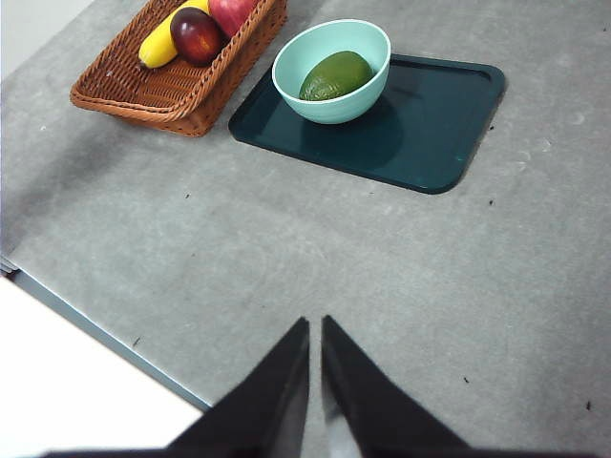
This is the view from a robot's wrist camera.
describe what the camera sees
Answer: A grey tabletop with an avocado in a light green bowl on a dark tray, next to a wicker basket of fruit, with blurry dark gripper tips at the bottom edge.
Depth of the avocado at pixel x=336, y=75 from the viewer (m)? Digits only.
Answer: 0.422
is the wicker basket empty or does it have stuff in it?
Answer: has fruit in it
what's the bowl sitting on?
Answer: a dark tray
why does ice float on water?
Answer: Ice is less dense than liquid water because water expands when it freezes.
